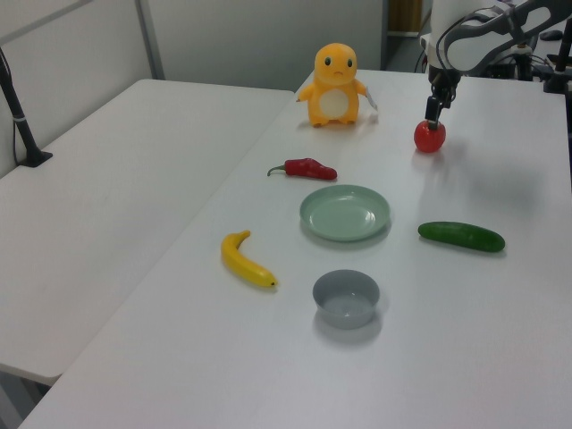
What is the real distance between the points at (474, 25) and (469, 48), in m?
0.05
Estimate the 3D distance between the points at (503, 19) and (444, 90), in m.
0.30
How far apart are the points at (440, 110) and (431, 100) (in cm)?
4.9
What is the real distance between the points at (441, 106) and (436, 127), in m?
0.06
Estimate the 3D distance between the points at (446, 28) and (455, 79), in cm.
14.5
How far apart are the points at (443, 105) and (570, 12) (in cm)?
39.6
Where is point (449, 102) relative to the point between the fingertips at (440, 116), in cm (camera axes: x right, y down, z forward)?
2.5, -3.8, 0.8
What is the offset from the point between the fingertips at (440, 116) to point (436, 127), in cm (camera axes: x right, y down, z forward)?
-1.9, 3.3, -3.4
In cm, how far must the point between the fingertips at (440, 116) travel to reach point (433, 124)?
6.0
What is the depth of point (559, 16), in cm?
95.1
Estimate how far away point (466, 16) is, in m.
1.14
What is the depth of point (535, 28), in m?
0.98
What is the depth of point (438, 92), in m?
1.29
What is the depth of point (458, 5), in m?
1.12
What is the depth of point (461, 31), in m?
1.07
